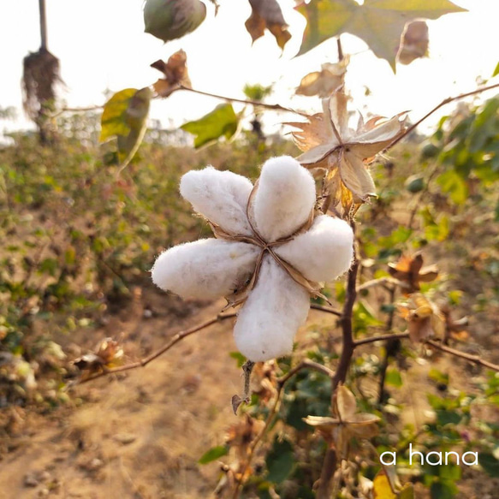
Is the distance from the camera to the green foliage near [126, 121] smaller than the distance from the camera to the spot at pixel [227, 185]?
no
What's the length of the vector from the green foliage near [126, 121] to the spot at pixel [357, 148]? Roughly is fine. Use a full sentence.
The direct distance between the green foliage near [126, 121] and the spot at pixel [357, 148] works out to 15 cm.
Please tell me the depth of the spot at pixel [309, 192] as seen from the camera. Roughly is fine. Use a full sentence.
From where the picture was taken, the spot at pixel [309, 192] is about 28 cm away.
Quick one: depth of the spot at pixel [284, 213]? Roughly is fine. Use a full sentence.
The spot at pixel [284, 213] has a depth from the camera of 28 cm.
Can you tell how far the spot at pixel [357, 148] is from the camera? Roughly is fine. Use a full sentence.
Looking through the camera, the spot at pixel [357, 148] is about 31 cm away.
